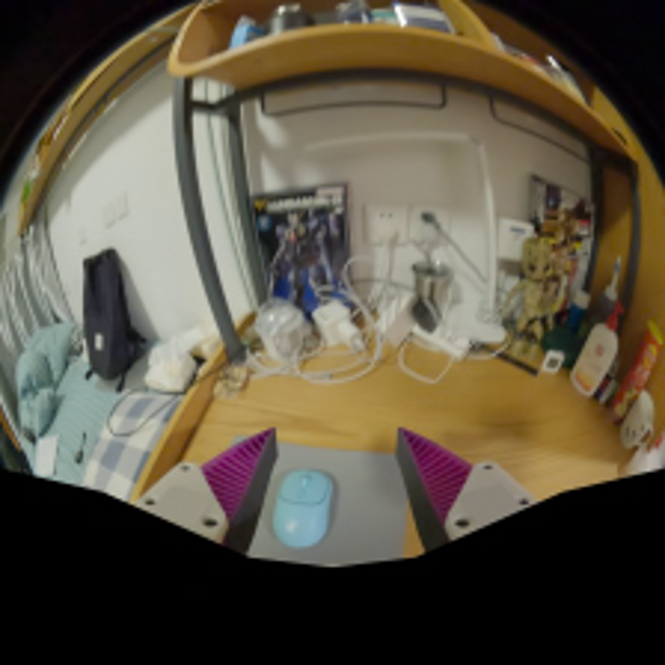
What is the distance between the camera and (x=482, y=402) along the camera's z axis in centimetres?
37.0

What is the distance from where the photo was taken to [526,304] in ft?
1.38

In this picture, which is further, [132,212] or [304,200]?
[132,212]

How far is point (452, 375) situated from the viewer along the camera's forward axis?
42.8 centimetres

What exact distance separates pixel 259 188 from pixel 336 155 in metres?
0.19

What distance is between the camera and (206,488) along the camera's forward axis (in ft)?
0.26

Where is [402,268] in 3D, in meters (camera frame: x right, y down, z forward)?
(0.155, -0.141, 0.558)

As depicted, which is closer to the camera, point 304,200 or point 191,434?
point 191,434

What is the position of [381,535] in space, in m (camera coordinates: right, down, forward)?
(0.057, 0.240, 0.229)

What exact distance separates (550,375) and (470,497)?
49.7 centimetres

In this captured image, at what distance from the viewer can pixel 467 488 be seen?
7.8 cm

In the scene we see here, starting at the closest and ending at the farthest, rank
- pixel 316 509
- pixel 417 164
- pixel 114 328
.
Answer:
pixel 316 509, pixel 417 164, pixel 114 328

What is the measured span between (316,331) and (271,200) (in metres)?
0.29

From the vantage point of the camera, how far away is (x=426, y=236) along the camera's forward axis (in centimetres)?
50.0

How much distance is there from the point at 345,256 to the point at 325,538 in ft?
1.54

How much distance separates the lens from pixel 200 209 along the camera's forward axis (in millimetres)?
332

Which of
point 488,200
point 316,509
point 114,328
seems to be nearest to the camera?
point 316,509

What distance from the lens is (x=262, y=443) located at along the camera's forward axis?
0.13 m

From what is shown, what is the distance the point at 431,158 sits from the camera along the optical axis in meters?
0.41

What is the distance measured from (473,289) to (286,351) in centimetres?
45.4

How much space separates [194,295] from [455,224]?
729mm

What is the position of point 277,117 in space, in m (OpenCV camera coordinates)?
(-0.118, -0.455, 0.397)

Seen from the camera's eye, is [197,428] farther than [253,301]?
No
